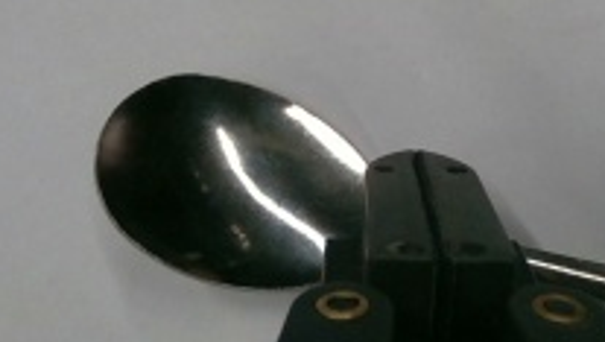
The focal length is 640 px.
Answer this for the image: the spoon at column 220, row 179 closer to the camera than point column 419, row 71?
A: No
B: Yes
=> B
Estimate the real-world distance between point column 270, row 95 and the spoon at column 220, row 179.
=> 17 millimeters
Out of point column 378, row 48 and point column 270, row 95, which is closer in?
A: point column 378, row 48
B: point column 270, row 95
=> B
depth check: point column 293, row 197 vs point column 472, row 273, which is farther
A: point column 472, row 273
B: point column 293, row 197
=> B
